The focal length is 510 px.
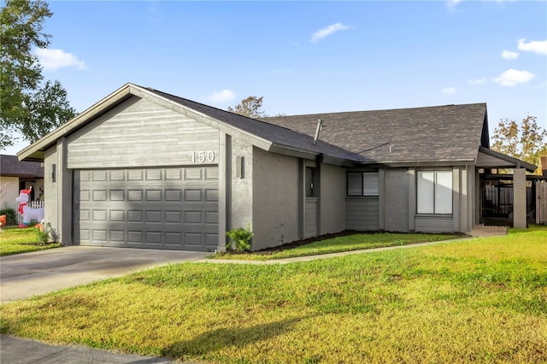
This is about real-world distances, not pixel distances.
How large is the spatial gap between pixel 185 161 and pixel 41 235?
528 centimetres

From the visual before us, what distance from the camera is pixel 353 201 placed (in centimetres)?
2034

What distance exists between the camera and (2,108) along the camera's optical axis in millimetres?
29312

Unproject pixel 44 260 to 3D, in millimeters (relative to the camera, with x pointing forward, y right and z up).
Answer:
(12727, -5775, -1968)

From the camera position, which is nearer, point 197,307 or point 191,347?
point 191,347

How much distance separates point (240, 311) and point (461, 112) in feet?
62.8

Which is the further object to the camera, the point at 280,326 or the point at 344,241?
the point at 344,241

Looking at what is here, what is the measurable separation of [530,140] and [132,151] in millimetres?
44801

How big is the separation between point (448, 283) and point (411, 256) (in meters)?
2.79

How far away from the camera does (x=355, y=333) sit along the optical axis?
5.99 meters

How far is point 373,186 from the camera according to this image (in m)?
20.3

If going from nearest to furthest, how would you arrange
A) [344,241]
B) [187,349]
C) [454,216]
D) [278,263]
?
[187,349] < [278,263] < [344,241] < [454,216]

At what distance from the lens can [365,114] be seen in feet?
84.2

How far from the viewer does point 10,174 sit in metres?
30.6

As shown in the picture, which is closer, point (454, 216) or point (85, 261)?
point (85, 261)

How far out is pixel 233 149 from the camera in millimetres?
13484

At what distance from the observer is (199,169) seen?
46.5 ft

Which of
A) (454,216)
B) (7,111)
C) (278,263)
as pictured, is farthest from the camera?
(7,111)

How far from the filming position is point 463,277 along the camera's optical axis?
353 inches

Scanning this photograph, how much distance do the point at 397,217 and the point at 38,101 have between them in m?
27.0

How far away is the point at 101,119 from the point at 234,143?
4.71 meters

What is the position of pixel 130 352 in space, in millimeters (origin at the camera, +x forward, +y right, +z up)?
(5613, -1589, -1892)

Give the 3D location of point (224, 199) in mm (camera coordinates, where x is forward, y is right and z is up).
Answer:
(13508, -1313, -468)
